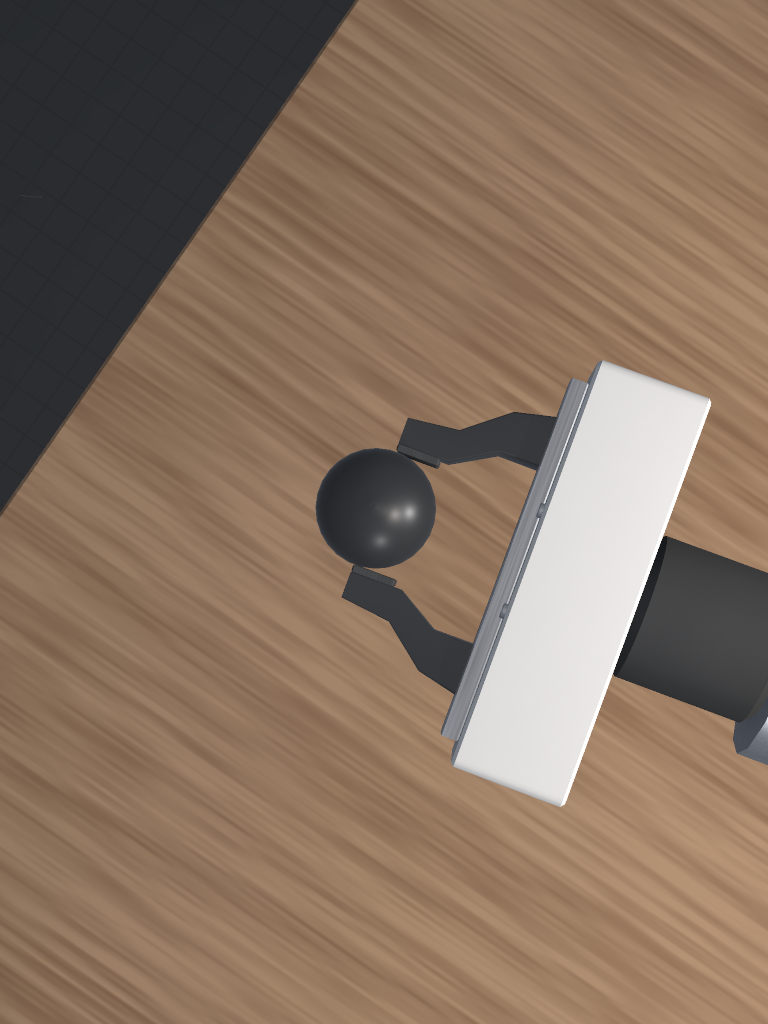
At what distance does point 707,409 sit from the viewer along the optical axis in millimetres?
515

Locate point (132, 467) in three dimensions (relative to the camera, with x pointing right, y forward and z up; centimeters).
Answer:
(-12.8, 83.5, 2.3)

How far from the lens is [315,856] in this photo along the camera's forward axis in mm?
826

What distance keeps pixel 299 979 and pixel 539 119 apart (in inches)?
17.86

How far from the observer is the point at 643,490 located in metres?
0.514

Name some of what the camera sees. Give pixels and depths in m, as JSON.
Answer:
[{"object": "ball", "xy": [375, 508], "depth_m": 0.522}]

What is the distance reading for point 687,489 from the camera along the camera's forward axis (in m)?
0.834

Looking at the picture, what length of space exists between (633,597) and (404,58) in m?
0.427

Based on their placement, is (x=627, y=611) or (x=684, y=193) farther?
(x=684, y=193)

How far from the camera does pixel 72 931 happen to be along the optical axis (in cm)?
82.4

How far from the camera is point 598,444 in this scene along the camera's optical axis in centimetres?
51.6

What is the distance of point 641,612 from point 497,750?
6.2 centimetres

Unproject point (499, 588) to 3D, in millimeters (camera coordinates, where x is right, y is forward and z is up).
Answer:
(37, 529, -25)

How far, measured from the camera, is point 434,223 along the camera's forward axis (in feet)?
2.757

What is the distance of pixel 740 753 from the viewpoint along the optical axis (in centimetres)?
53.0

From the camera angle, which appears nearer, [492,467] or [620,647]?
[620,647]

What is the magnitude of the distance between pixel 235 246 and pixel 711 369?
0.825 ft
